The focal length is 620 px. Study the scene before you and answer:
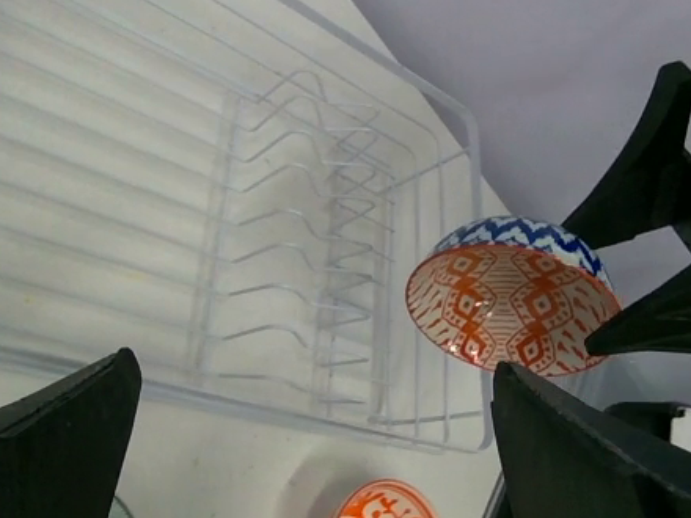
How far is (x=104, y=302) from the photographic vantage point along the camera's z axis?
16.09 inches

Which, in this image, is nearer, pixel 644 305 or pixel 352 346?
pixel 644 305

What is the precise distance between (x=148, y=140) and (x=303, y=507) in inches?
11.93

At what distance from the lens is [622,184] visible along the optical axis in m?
0.342

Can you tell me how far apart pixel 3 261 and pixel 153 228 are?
106 mm

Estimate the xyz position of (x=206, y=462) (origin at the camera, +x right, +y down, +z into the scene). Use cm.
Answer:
(-9.6, 14.0, 41.3)

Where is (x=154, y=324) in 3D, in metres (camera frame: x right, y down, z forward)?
(-0.133, 0.046, 0.426)

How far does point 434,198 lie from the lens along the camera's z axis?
26.97 inches

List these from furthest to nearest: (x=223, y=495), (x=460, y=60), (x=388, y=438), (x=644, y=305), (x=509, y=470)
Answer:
(x=460, y=60)
(x=388, y=438)
(x=223, y=495)
(x=644, y=305)
(x=509, y=470)

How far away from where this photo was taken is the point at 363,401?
52.0 cm

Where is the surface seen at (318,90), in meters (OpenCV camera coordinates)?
(-0.027, -0.167, 0.623)

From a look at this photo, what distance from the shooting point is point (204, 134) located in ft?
1.682

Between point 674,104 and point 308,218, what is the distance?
31.3 cm

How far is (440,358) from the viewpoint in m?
0.602

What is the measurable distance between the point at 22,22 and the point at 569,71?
20.89 inches

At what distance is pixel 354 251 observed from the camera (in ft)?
1.891

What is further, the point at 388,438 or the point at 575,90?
the point at 575,90

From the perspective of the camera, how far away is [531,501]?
0.115m

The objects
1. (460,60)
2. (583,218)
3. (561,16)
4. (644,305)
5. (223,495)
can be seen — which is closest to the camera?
(644,305)

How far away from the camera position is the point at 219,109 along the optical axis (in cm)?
53.2

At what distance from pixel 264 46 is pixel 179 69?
0.107m

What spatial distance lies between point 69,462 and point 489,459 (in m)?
0.548

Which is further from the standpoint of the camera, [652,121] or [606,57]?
[606,57]
